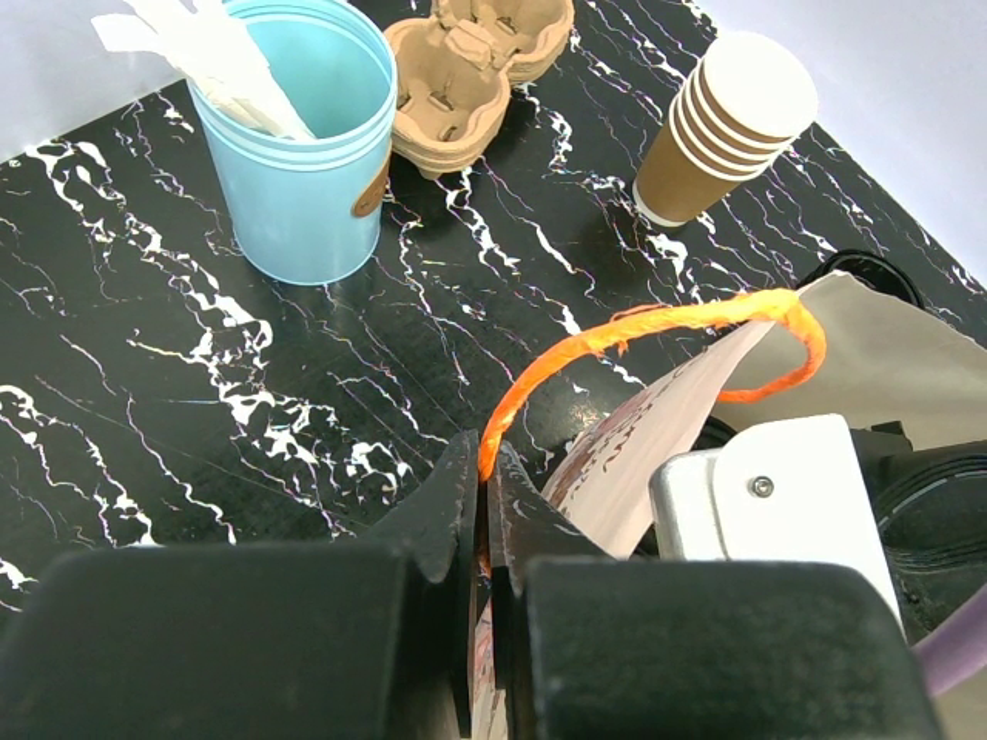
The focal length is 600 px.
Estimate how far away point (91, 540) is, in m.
0.36
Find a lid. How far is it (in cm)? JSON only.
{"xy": [759, 84], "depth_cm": 41.2}
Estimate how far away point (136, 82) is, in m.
0.44
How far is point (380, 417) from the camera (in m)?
0.42
